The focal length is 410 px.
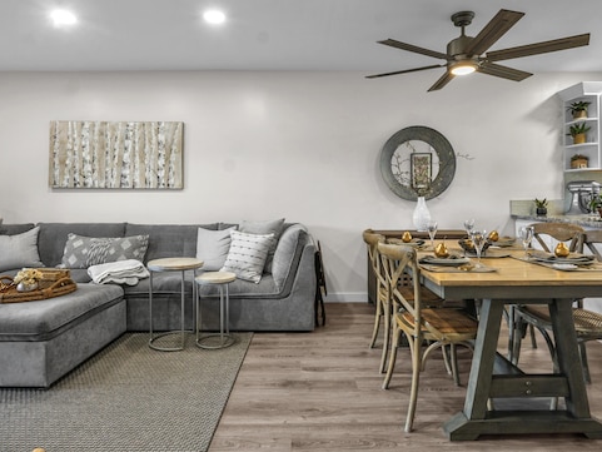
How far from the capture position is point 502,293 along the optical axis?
1.73m

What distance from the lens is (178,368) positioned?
2.69 metres

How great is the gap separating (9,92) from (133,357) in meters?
3.50

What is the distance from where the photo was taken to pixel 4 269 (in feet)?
12.2

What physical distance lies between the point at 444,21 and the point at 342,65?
1.29 metres

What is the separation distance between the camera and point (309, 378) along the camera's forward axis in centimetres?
252

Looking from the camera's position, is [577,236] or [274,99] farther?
[274,99]

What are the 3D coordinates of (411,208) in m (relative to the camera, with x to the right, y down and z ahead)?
(1.21, -0.19, 4.50)

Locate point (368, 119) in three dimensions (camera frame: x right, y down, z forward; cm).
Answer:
(74, -117, 449)

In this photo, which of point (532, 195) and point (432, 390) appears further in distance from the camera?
point (532, 195)

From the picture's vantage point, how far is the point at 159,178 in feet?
14.7

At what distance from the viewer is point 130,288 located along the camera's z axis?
11.2 feet

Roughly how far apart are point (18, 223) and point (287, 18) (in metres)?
3.65

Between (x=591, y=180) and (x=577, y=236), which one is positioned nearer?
(x=577, y=236)

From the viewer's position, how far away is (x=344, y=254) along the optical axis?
4.53 m

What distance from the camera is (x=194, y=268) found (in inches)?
121

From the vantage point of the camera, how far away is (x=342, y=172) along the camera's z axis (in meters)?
4.50

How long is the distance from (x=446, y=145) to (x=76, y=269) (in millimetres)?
3865

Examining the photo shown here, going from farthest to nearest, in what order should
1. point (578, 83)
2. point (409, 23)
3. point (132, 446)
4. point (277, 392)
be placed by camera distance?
1. point (578, 83)
2. point (409, 23)
3. point (277, 392)
4. point (132, 446)

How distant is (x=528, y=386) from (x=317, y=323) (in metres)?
2.04

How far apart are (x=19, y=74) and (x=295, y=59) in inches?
119

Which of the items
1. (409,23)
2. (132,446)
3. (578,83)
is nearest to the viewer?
(132,446)

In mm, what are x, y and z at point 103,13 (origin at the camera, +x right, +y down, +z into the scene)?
(-1487, -1602, 3127)
